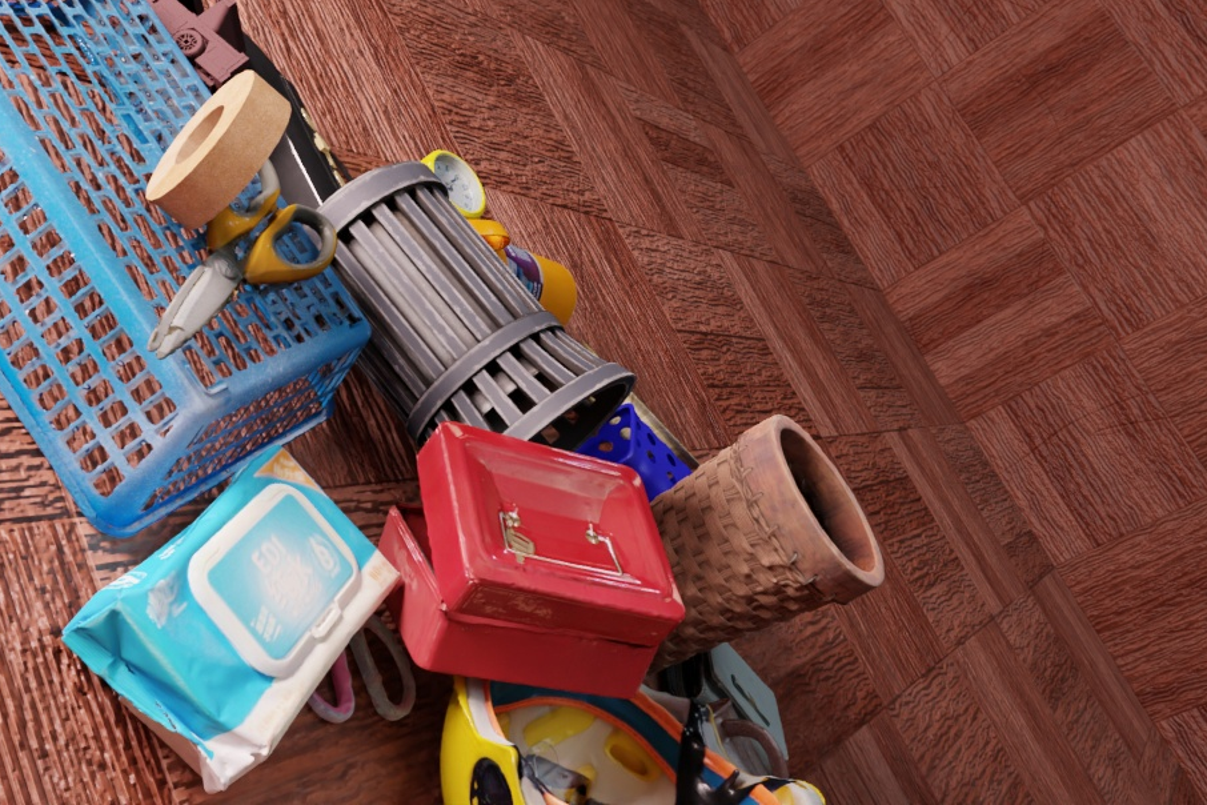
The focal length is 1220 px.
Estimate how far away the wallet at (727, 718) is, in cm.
104.9
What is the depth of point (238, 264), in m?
0.711
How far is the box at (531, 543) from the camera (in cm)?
75.2
